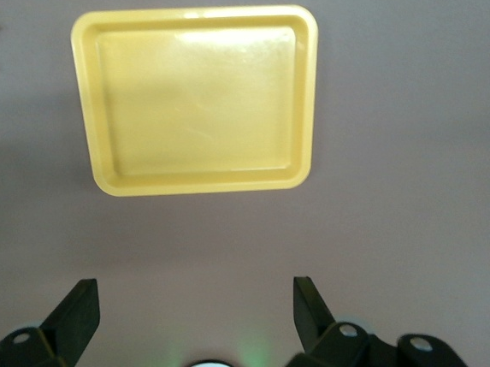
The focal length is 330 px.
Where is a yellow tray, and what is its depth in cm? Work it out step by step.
Location: (195, 97)
Edges: (81, 105), (315, 96)
Apparent size = √((315 − 81)² + (105 − 96)²) = 234 px
Physical size ≈ 33.7 cm
Distance from the camera = focal length × physical size ÷ apparent size = 330 × 33.7 ÷ 234 = 47.5 cm
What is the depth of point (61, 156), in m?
0.520
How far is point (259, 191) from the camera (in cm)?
54.6
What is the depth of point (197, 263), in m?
0.587
